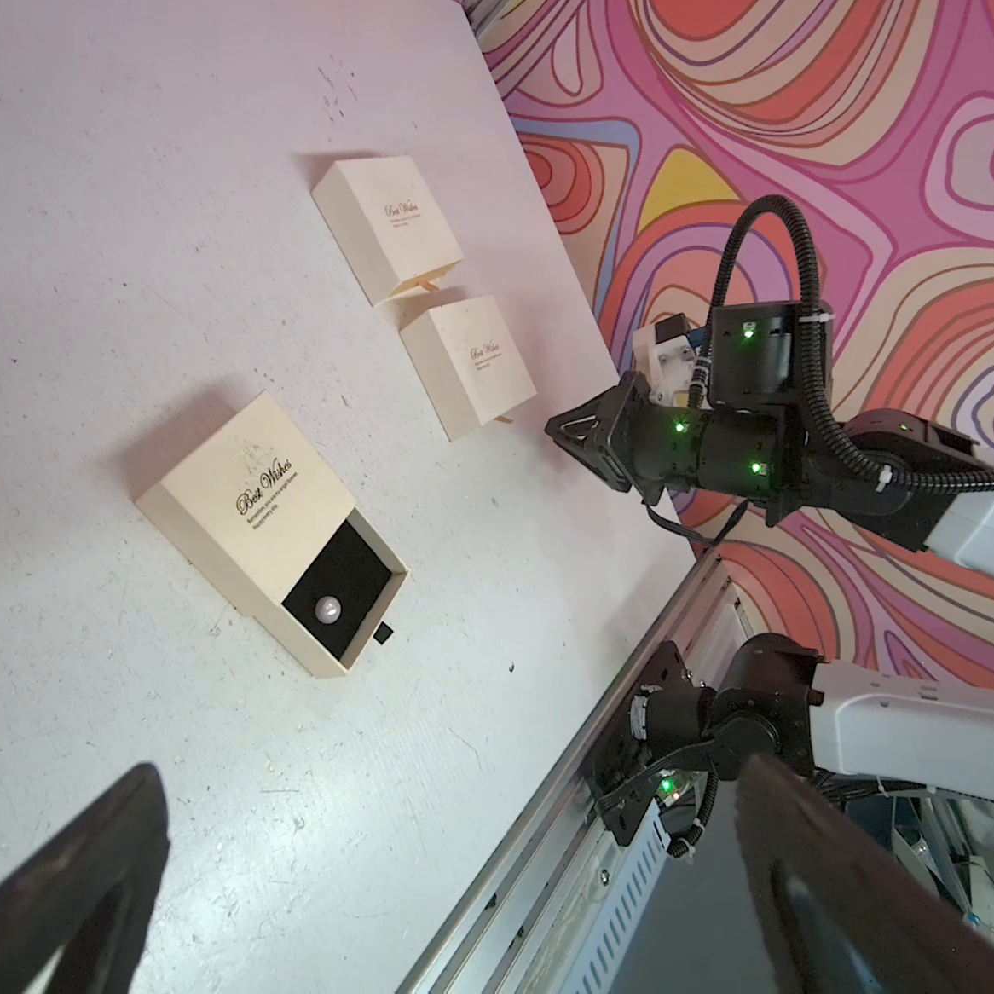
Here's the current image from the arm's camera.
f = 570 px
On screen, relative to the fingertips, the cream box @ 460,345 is higher.
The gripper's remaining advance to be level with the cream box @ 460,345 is 37.0 cm.
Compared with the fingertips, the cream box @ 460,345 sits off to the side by 1.3 cm right.
